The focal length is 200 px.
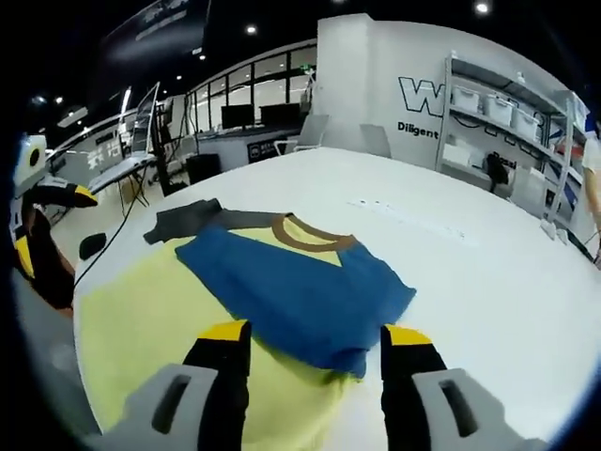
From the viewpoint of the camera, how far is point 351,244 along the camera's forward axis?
279 mm

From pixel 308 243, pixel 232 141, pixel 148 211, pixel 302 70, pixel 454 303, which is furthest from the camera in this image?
pixel 302 70

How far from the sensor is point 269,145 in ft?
6.764

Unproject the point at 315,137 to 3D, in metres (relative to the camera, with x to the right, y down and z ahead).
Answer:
(0.035, -1.007, 1.873)

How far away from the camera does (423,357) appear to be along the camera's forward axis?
0.209 feet

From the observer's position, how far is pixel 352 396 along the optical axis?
11.8 cm

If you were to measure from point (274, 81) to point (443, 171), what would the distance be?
3.378 meters

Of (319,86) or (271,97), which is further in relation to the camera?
(271,97)

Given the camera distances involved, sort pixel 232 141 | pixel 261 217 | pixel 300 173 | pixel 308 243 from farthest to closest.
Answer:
pixel 232 141 > pixel 300 173 > pixel 261 217 > pixel 308 243

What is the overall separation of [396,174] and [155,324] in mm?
743

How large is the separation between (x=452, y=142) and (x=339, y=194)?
191.1 centimetres

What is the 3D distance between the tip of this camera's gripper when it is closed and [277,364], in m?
0.068

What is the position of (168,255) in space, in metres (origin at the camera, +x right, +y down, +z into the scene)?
(-0.224, 0.031, 0.250)

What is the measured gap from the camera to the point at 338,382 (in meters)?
0.125

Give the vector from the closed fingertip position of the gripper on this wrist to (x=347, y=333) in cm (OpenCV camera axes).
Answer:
(2.1, 3.1, 3.0)

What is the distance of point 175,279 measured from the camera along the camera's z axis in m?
0.211

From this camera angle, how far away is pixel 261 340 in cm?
15.9

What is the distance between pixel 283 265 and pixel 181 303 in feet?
0.440

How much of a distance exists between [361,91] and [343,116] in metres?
0.417

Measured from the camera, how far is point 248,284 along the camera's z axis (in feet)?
0.688

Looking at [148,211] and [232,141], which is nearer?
[148,211]

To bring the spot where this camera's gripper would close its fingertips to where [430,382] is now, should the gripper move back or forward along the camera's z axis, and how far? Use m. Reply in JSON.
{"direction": "back", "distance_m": 0.083}

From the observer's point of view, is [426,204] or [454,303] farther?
[426,204]

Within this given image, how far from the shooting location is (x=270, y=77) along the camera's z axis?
9.596 ft

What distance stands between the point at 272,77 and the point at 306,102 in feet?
5.822

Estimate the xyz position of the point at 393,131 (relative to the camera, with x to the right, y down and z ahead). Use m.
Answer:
(1.037, -1.312, 2.097)

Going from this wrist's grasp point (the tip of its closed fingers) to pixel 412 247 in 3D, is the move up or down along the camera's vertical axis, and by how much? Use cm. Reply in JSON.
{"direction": "up", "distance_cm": 3.6}
